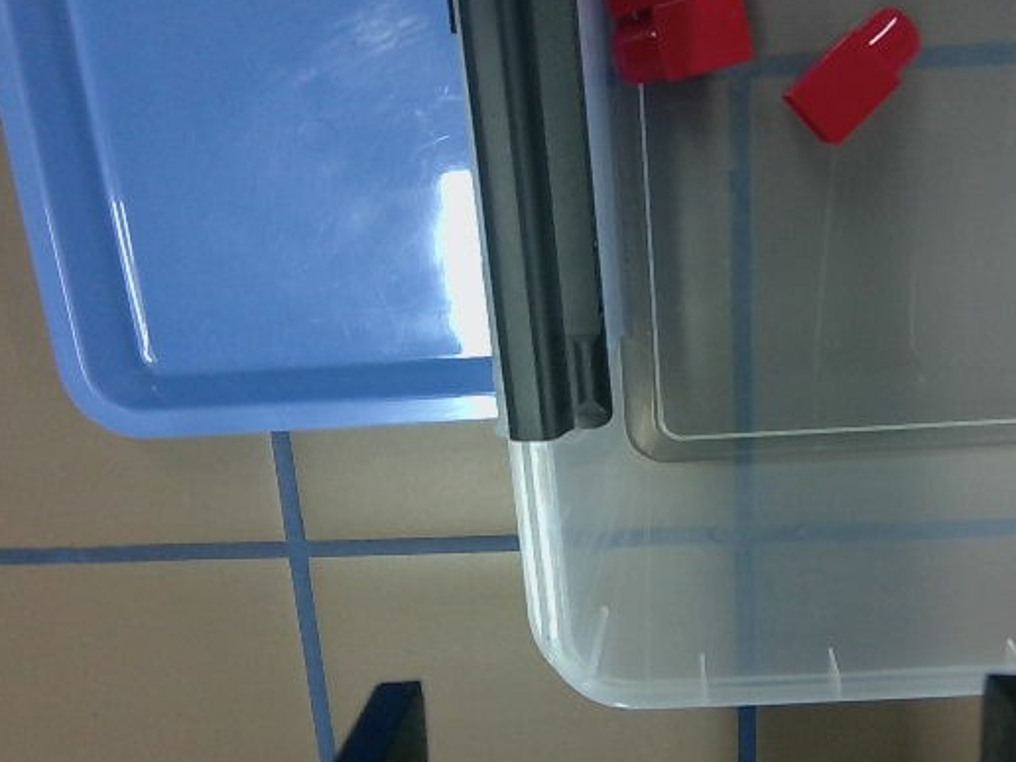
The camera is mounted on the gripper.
The breadth of the red block at <855, 75> is about 3.0 centimeters.
The real-world length of the red block at <855, 75> comes to approximately 6.0 centimeters.
Along the camera's viewing axis, the red block at <855, 75> is 38.2 centimeters out.
